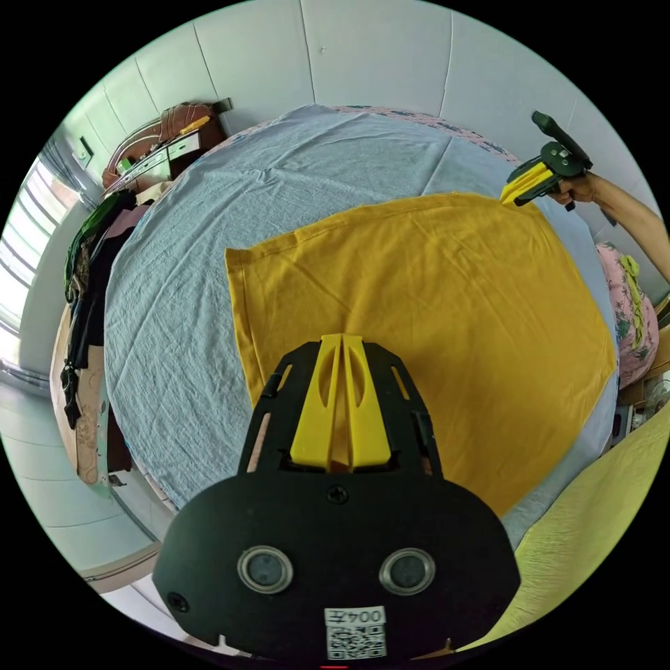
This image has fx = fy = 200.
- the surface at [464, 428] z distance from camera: 15 centimetres
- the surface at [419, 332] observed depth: 18 centimetres
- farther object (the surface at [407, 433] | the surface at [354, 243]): the surface at [354, 243]
